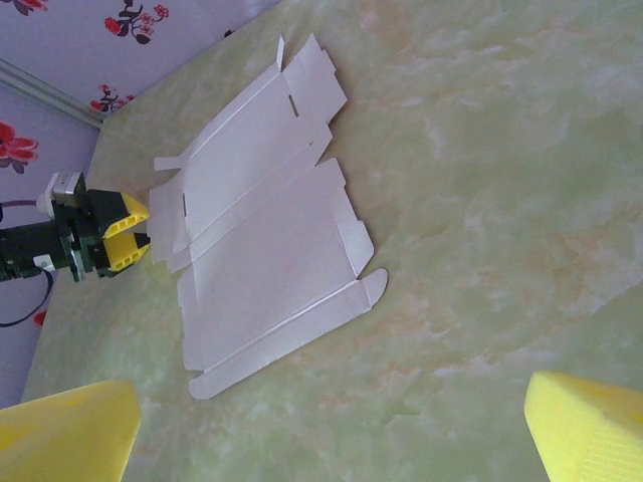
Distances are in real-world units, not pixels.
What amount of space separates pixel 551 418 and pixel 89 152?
3.017ft

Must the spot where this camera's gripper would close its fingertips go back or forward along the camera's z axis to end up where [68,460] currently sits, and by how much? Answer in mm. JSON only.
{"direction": "back", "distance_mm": 22}

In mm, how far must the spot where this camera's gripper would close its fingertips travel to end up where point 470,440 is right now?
181

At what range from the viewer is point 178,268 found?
1.540 feet

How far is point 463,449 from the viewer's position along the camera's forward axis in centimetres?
23.1

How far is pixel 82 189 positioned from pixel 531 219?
0.50m

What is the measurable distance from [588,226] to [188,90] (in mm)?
569

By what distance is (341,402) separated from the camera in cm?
28.9

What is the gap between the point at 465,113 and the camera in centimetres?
29.9

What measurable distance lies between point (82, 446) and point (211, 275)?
0.36 m

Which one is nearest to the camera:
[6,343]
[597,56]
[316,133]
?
[597,56]

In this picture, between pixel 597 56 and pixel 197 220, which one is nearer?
pixel 597 56

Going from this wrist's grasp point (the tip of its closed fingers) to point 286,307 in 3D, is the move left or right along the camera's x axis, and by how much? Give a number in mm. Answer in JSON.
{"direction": "left", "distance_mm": 35}

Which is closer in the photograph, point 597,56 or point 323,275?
point 597,56

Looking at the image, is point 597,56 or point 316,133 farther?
point 316,133

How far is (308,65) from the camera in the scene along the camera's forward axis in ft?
1.42

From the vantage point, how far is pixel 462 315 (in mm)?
255

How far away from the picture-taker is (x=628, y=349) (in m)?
0.20

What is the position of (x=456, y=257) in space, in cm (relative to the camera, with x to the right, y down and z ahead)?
(9.1, 1.1, 26.9)

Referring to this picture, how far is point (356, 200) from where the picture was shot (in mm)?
338

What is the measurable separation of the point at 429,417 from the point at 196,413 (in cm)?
23.7

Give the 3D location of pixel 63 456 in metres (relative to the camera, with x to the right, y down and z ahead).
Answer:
(-0.047, 0.039, 0.070)

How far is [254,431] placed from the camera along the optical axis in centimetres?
32.8

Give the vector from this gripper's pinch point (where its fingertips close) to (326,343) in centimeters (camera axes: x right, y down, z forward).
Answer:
(0.0, 4.5, 21.9)

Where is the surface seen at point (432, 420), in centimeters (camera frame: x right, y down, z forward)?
(6.9, 11.3, 24.7)

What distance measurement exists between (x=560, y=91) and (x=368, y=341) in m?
0.22

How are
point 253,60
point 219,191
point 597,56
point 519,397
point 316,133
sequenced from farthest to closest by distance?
point 253,60 > point 219,191 > point 316,133 > point 597,56 > point 519,397
